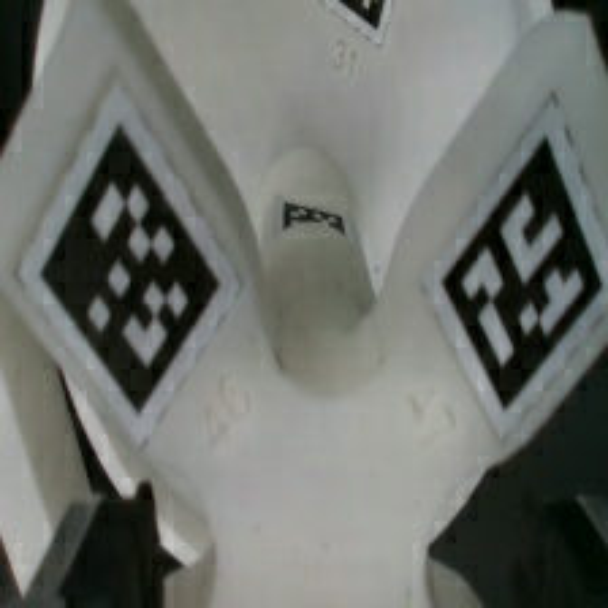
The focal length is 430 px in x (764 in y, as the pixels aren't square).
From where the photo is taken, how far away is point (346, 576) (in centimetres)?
8.1

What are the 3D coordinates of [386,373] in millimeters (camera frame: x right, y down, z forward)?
(13, 7, 72)

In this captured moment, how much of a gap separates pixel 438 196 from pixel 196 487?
0.160ft

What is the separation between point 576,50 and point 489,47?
0.11 m

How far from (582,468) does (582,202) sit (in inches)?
7.43

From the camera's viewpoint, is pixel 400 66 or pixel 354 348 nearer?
pixel 354 348

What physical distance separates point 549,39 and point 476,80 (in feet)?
0.38

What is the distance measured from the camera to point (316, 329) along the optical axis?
8.7 centimetres

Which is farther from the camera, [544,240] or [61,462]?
[61,462]

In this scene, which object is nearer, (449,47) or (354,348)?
(354,348)

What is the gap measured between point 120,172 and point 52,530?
15.4 centimetres

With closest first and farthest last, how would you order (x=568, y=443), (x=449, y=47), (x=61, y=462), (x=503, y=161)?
1. (x=503, y=161)
2. (x=449, y=47)
3. (x=61, y=462)
4. (x=568, y=443)

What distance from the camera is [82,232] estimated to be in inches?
2.52

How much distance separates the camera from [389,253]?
0.18 metres

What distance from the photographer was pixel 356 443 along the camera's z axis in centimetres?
7.5

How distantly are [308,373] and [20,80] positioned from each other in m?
0.14

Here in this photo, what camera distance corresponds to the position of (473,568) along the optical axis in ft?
0.76

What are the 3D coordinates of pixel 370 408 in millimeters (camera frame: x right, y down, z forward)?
(11, 11, 73)

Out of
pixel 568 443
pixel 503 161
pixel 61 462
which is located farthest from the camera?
pixel 568 443

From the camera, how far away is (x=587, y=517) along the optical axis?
7.3cm

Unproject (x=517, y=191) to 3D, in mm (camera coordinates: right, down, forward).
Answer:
(32, -9, 65)

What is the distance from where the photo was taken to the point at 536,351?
72 mm

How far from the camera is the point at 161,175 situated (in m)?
0.06
